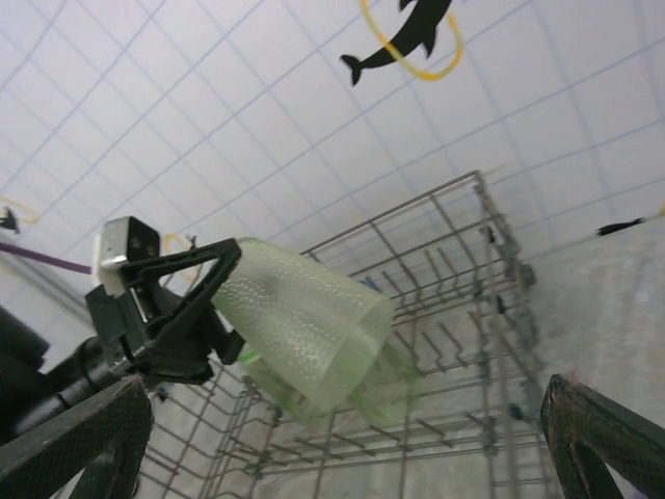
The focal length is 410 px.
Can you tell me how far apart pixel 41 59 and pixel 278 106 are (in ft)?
1.10

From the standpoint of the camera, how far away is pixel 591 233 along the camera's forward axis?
1.725 feet

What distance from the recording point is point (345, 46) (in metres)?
0.45

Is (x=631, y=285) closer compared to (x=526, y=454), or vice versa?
(x=526, y=454)

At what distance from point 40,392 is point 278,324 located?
174mm

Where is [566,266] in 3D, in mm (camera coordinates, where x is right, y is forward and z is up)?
(284, 497, -20)

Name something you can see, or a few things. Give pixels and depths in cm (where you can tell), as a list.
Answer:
- held cup [307,333]: 23.2 cm
- rack [488,270]

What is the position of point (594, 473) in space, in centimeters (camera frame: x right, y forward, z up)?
(5.1, 8.0, -4.4)

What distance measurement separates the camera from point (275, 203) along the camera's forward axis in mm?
611

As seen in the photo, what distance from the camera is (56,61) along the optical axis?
54.0 cm

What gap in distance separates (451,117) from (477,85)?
0.04 m

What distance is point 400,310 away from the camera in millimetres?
619

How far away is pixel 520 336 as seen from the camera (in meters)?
0.37

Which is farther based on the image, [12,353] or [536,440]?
[536,440]

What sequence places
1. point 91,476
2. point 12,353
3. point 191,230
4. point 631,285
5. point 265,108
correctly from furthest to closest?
1. point 191,230
2. point 265,108
3. point 631,285
4. point 12,353
5. point 91,476

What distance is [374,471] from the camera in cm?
43.5

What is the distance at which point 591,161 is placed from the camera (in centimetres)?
46.9

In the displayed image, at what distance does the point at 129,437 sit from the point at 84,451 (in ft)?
0.05
